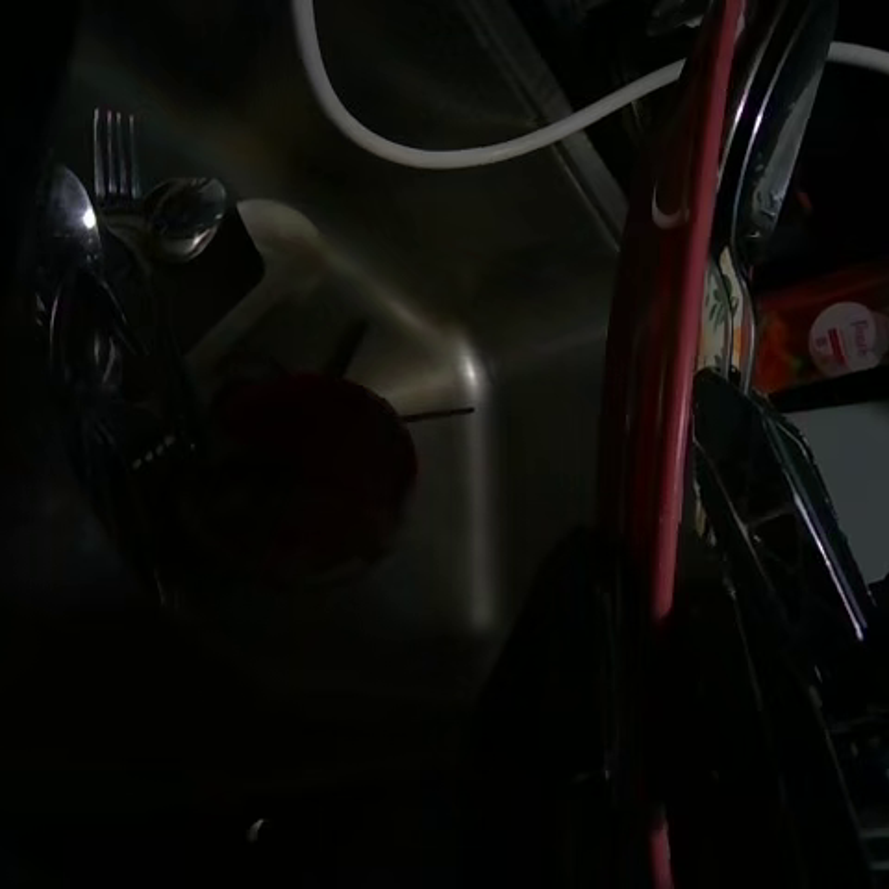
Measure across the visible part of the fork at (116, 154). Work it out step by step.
Real span ≈ 5.1 cm
Edge pixels: (116, 112), (116, 212)
Span in the image = 212 - 112 = 100 px
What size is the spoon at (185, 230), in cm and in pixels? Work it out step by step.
Real span ≈ 4.4 cm
Edge pixels: (185, 178), (185, 262)
Span in the image = 262 - 178 = 84 px
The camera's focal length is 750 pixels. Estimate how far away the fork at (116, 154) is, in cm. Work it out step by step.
Distance from the camera = focal length × real span / span in the image = 750 × 5.1 / 100 = 38.2 cm
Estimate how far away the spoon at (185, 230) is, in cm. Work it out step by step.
Distance from the camera = focal length × real span / span in the image = 750 × 4.4 / 84 = 39.3 cm
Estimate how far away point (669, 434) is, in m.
0.083
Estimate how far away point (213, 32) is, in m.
0.361
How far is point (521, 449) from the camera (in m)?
0.620
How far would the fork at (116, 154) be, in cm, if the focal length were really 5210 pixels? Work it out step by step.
Distance from the camera = focal length × real span / span in the image = 5210 × 5.1 / 100 = 265.7 cm
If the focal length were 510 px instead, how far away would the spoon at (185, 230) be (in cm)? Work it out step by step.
Distance from the camera = focal length × real span / span in the image = 510 × 4.4 / 84 = 26.7 cm
